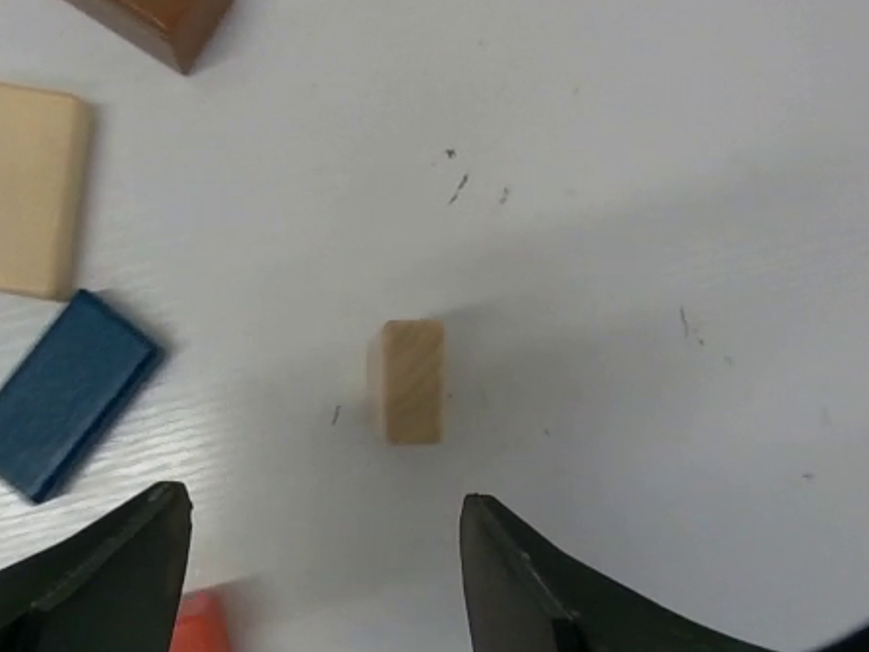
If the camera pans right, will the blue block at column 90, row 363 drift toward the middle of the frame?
No

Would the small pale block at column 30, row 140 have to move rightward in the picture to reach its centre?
Yes

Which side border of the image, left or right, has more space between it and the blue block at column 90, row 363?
Right

